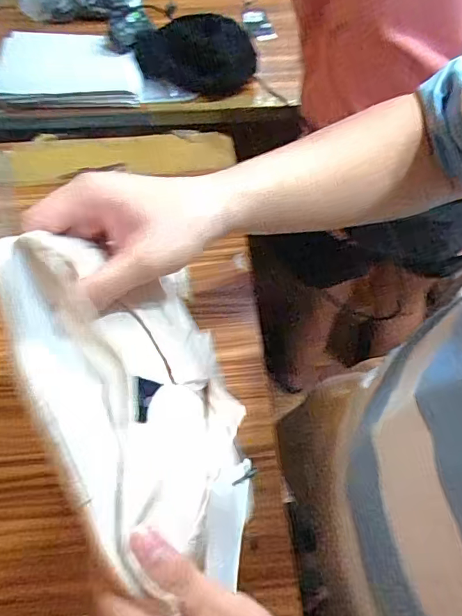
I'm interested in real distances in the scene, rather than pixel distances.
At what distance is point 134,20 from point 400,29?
0.56 m

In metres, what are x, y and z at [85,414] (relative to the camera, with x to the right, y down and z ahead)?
(-0.076, 0.055, 0.246)

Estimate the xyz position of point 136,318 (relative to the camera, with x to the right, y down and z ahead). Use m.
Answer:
(-0.064, 0.007, 0.316)

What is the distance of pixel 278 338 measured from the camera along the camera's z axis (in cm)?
100.6

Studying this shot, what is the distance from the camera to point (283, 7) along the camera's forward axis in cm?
99.5

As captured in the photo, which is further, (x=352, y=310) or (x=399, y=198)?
(x=352, y=310)

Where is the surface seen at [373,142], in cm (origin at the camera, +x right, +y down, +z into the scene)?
(11.2, -13.1, 36.4)

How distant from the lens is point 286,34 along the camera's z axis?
37.24 inches

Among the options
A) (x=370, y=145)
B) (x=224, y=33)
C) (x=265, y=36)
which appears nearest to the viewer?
(x=370, y=145)

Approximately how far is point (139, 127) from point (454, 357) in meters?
0.72

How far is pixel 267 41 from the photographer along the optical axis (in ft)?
3.06

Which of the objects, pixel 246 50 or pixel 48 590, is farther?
pixel 246 50

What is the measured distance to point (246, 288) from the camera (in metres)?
0.60

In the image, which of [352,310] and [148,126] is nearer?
[148,126]

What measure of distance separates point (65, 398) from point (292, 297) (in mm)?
765

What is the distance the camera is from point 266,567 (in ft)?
1.48

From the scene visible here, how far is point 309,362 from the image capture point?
1.02 meters

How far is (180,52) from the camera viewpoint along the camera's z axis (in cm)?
84.0

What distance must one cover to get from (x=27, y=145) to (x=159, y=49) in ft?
1.03

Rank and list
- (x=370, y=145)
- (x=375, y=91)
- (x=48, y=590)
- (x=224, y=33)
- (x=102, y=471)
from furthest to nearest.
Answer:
(x=224, y=33) > (x=375, y=91) > (x=48, y=590) > (x=370, y=145) > (x=102, y=471)

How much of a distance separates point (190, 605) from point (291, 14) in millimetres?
1090

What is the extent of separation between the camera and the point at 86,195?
0.28 meters

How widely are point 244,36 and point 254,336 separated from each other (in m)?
0.65
